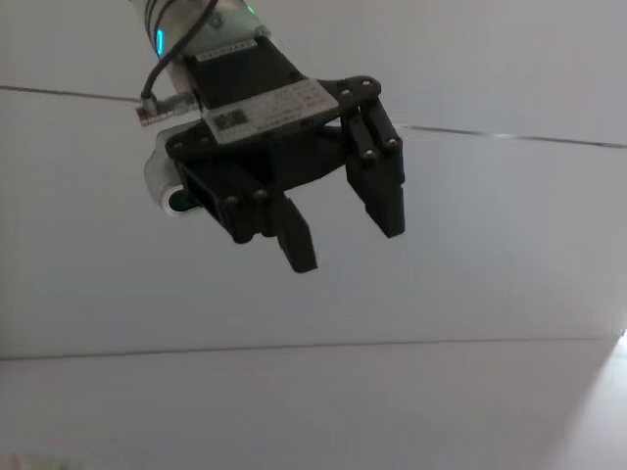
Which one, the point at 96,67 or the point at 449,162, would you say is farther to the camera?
the point at 449,162

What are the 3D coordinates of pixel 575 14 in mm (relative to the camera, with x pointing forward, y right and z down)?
(830, 354, -308)

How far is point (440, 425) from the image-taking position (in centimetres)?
79.7

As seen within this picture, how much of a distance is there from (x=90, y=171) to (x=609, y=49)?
73.9 centimetres

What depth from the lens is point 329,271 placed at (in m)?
0.880

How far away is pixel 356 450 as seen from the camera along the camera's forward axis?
724 millimetres

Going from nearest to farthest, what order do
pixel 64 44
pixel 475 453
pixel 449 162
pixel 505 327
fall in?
pixel 64 44 → pixel 475 453 → pixel 449 162 → pixel 505 327

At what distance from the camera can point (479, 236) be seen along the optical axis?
36.67 inches

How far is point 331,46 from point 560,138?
1.293 feet

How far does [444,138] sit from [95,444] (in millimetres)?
595

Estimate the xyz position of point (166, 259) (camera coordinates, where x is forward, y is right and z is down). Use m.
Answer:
(0.802, -0.208, 0.032)

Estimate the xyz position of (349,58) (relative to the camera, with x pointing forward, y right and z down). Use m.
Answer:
(0.759, 0.037, -0.227)

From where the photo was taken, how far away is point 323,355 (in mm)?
904

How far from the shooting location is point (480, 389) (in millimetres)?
892

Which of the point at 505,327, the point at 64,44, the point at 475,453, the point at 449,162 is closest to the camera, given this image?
the point at 64,44

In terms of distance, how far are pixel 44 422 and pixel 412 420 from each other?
455 millimetres

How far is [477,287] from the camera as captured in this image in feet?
3.189

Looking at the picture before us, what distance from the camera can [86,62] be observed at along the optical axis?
681 mm

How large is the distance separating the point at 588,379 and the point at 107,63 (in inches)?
33.49

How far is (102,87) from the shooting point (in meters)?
0.697

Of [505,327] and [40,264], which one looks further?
[505,327]

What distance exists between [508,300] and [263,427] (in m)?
0.486

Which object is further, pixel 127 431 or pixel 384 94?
pixel 384 94
